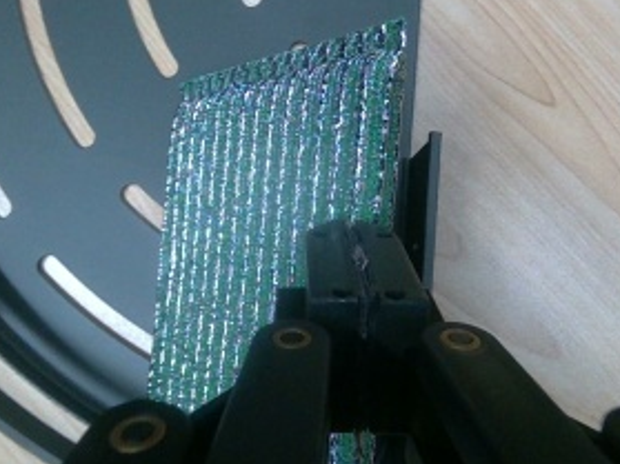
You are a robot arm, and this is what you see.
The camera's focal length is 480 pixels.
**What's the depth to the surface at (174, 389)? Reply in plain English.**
164 mm, roughly.

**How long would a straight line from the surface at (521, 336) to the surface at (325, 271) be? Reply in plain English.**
They're about 118 mm apart.

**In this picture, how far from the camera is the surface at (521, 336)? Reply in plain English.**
About 176 mm.

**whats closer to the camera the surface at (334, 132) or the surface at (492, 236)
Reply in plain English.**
It's the surface at (334, 132).

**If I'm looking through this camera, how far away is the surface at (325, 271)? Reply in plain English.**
Depth: 89 mm.

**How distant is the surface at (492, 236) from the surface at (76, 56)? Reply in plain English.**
Straight line: 169 mm.

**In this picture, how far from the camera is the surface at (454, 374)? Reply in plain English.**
Looks like 65 mm.

